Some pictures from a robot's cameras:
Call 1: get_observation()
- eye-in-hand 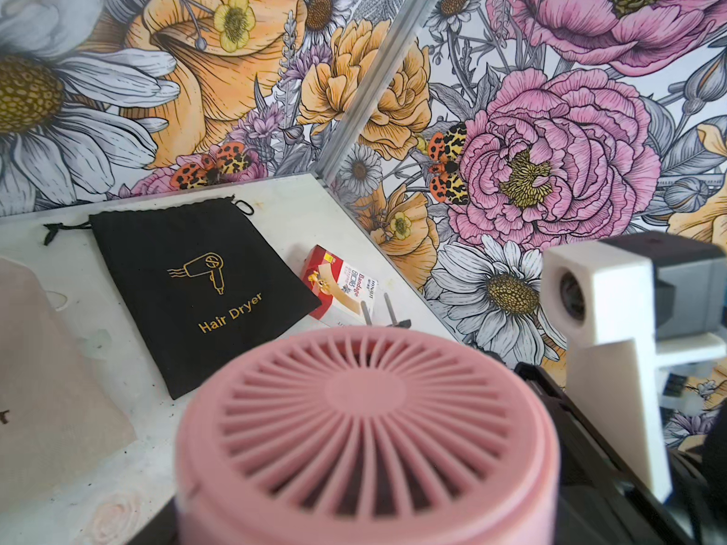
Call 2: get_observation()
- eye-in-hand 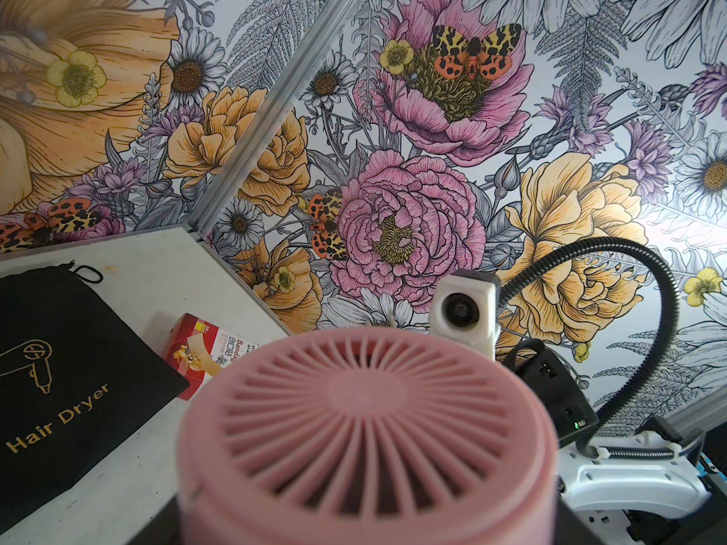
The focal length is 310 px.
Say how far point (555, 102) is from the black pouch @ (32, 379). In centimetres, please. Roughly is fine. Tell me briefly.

Roughly 85 cm in a straight line.

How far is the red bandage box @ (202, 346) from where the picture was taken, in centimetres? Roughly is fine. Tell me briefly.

About 49 cm.

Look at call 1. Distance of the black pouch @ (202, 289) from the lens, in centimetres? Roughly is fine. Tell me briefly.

43 cm, roughly.

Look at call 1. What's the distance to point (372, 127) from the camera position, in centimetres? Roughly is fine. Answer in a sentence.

The camera is 74 cm from point (372, 127).

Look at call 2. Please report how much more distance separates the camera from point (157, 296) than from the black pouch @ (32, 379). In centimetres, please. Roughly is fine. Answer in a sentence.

That's about 19 cm.

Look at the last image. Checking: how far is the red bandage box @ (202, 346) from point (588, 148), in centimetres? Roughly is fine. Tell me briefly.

Roughly 74 cm.

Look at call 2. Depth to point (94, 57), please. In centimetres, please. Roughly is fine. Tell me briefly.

Roughly 36 cm.

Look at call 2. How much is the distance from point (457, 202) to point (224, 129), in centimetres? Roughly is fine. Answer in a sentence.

I'd say 50 cm.

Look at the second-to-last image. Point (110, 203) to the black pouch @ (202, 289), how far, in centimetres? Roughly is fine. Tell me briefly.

About 19 cm, straight-line.

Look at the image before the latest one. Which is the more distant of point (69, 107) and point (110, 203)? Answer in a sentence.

I think point (110, 203).

